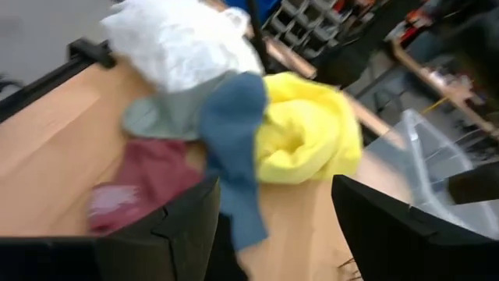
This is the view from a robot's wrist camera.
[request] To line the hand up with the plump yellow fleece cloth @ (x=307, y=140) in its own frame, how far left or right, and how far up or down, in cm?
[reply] Go 6.9 centimetres right and 6.7 centimetres down.
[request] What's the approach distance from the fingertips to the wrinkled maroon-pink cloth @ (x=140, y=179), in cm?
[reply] That'd be 14.7 centimetres.
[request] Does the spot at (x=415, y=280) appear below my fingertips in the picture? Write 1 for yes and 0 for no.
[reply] 1.
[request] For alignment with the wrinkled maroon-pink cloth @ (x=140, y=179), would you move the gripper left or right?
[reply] Left for the wrinkled maroon-pink cloth @ (x=140, y=179).
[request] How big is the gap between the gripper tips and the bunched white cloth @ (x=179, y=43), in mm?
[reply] 296 millimetres in a straight line.
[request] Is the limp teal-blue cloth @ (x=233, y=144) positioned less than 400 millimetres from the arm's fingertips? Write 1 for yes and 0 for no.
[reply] 1
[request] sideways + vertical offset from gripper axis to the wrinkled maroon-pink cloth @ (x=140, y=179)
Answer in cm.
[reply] You'd move 13.0 centimetres left and 8.0 centimetres down.
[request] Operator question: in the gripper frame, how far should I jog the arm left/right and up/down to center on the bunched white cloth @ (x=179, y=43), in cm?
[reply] The gripper should go 10.6 centimetres left and 6.1 centimetres up.
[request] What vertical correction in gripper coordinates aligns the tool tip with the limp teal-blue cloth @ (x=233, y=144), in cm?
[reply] You'd move 6.5 centimetres down.
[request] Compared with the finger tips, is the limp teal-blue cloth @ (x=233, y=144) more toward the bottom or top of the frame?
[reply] The limp teal-blue cloth @ (x=233, y=144) is closer to the top edge than the finger tips.
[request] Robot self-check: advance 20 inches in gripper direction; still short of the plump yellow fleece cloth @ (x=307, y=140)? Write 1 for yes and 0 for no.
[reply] 0
